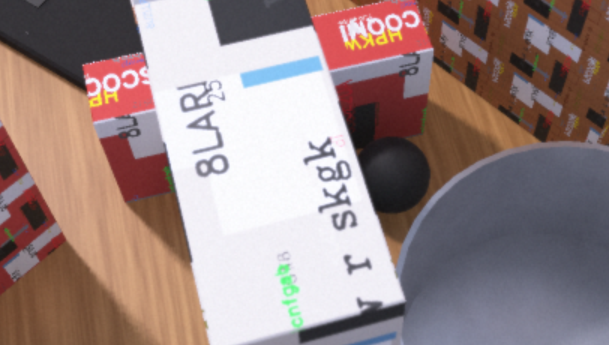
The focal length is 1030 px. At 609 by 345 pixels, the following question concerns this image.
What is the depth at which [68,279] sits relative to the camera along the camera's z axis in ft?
1.865

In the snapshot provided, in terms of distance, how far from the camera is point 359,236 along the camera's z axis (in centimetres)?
34.4

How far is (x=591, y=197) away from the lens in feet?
1.720

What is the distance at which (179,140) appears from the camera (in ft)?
1.197

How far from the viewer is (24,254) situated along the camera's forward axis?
0.556 m

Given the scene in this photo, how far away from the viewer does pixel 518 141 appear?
0.600 metres

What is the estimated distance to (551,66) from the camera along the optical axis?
1.773 feet

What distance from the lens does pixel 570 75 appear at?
0.533 meters
